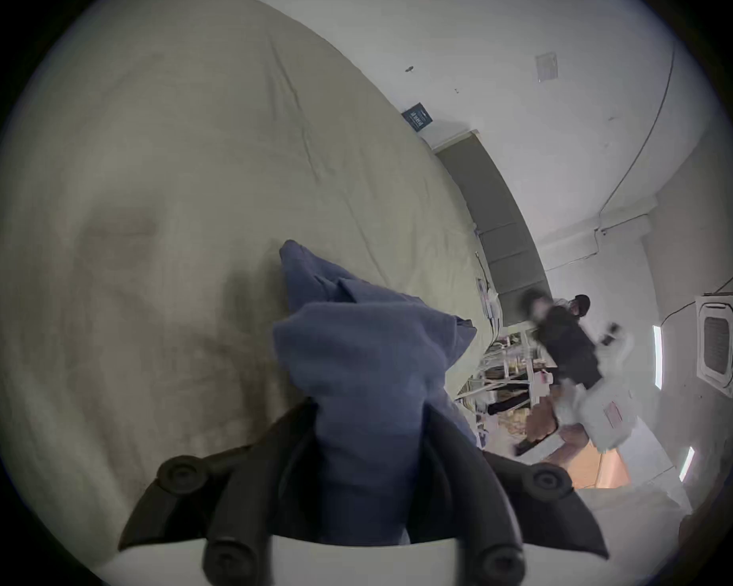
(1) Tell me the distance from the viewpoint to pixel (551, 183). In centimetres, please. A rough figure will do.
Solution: About 168 cm.
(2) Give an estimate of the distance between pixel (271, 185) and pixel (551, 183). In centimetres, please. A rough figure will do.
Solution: Somewhere around 278 cm.
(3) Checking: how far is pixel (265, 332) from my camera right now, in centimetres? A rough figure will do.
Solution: The depth is 10 cm.
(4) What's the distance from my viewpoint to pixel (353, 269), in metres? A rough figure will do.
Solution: Somewhere near 0.18 m.
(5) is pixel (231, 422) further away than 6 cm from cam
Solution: Yes
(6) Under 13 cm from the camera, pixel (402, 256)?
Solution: No
